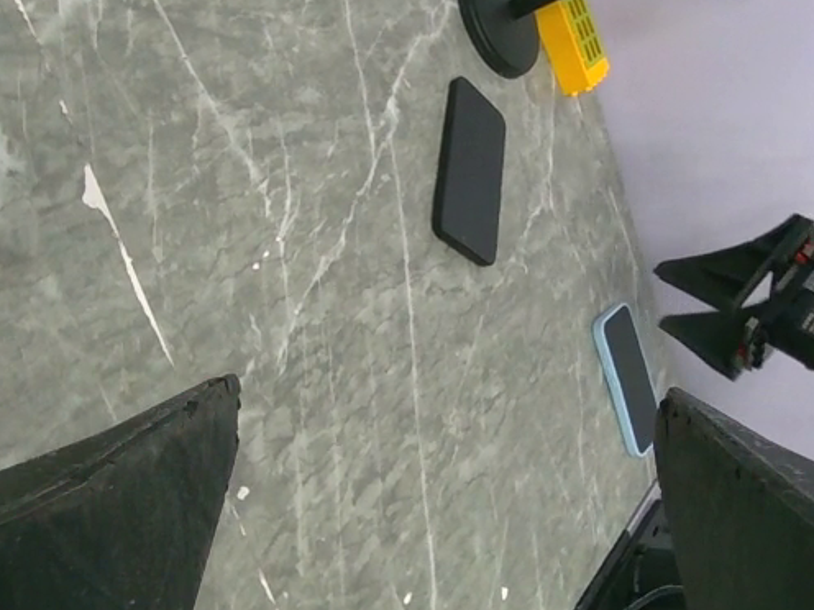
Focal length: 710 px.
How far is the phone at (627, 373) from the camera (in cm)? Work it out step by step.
Physical size ≈ 15.8 cm
Edge pixels: (609, 310), (649, 450)
Size in pixels = √((649 − 609)² + (450 − 310)²) = 146 px
Distance = focal length × physical size ÷ size in pixels = 710 × 15.8 ÷ 146 = 76.8 cm
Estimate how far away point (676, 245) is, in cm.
84.6
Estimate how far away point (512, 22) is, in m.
0.631
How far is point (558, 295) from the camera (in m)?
0.657
